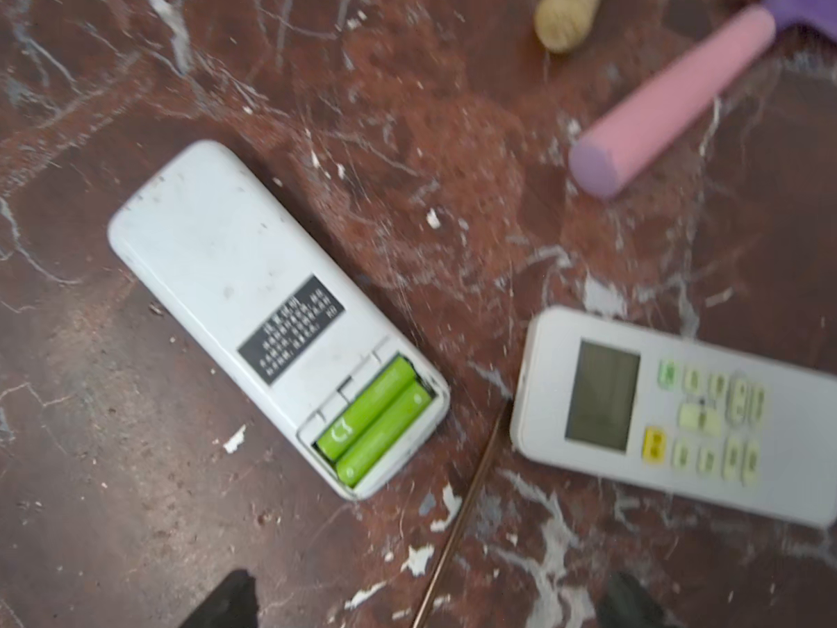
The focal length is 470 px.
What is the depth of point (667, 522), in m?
0.193
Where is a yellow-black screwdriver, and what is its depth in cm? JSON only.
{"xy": [445, 552], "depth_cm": 17.8}
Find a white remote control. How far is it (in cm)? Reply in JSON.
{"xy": [250, 293], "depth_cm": 16.9}
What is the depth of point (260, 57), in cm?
19.5
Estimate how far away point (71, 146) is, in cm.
18.6
